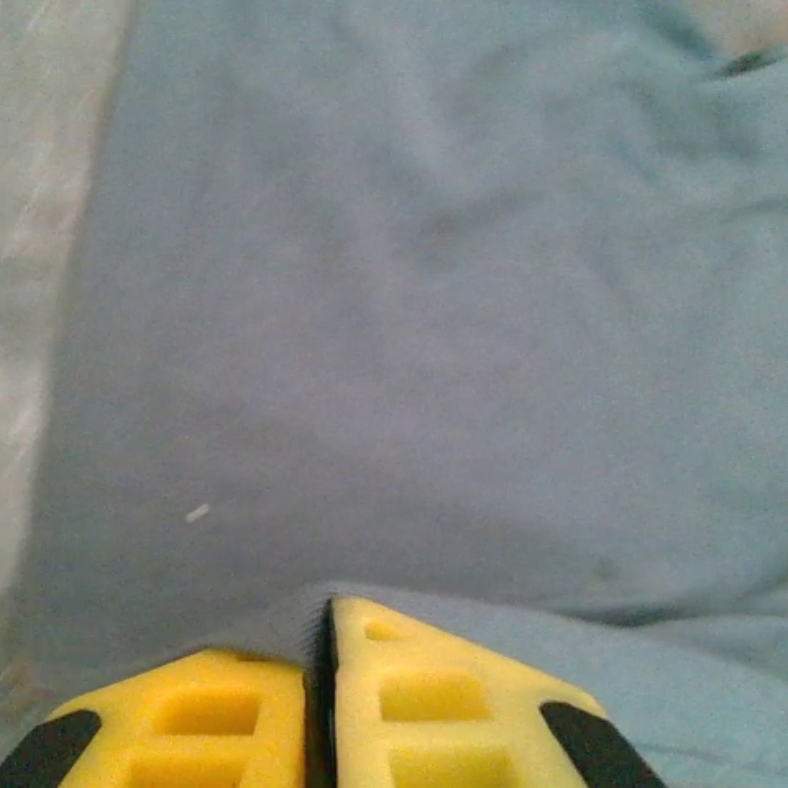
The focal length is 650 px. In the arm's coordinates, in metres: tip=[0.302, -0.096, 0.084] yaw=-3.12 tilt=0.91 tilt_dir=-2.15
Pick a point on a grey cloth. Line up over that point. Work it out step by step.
Grey cloth: at (457, 296)
Where the gripper would land: (141, 609)
Error right in the picture ≈ 0.111 m
Error up in the picture ≈ 0.106 m
Picture right, in the arm's axes = (cos(yaw), sin(yaw)) = (cos(-3.12), sin(-3.12)) = (-1.000, -0.022)
Picture up, in the arm's axes = (-sin(yaw), cos(yaw)) = (0.022, -1.000)
Move = error right × picture right + error up × picture up = 0.111 × (-1.000, -0.022) + 0.106 × (0.022, -1.000) = (-0.109, -0.108) m
Target = tip + move = (0.302, -0.096) + (-0.109, -0.108) = (0.193, -0.204) m
Distance to move = √((-0.109)² + (-0.108)²) = 0.153 m
Already lined up (within 0.02 m)? 0.153 ≥ 0.02, so no
